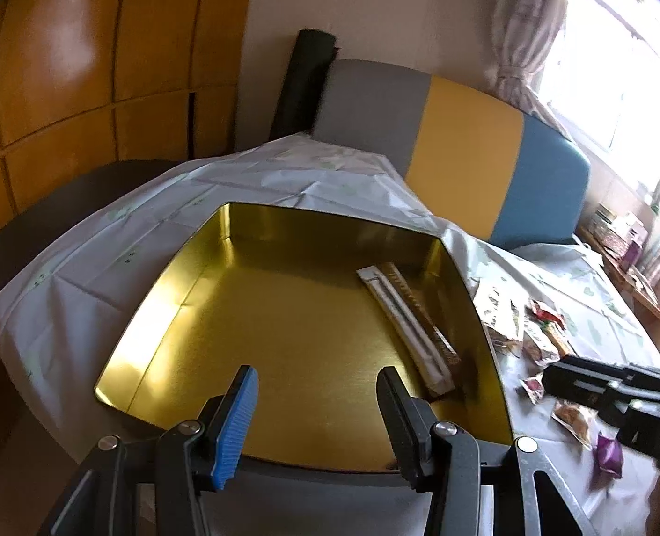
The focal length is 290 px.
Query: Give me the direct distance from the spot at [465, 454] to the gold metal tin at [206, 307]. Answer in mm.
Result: 252 millimeters
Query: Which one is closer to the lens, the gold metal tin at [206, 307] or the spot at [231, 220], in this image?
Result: the gold metal tin at [206, 307]
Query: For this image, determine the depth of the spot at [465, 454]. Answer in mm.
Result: 60 millimeters
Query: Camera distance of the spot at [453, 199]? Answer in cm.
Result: 96 centimeters
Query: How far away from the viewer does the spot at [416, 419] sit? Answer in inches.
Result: 3 inches
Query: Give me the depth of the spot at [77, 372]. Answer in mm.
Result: 166 millimeters
